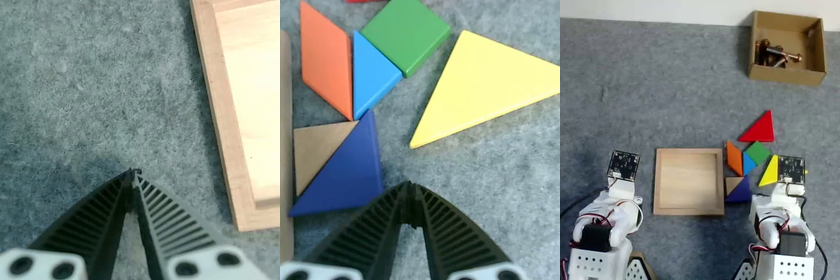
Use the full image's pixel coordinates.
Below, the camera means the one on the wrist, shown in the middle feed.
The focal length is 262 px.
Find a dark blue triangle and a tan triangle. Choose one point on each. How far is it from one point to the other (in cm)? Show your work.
Dark blue triangle: at (350, 171), depth ≈ 12.7 cm
Tan triangle: at (315, 149), depth ≈ 13.0 cm
Offset in the image plane ≈ 2.1 cm
Depth offset = 13.0 - 12.7 = 0.3 cm
Distance = sqrt(offset in the image plane^2 + depth offset^2) = sqrt(2.1^2 + 0.3^2) = 2.1 cm
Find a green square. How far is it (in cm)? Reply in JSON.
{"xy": [406, 34], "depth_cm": 13.9}
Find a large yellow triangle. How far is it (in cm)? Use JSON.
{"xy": [493, 81], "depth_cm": 13.3}
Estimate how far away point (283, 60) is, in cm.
14.0
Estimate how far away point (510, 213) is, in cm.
13.1
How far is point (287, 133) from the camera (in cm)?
13.7
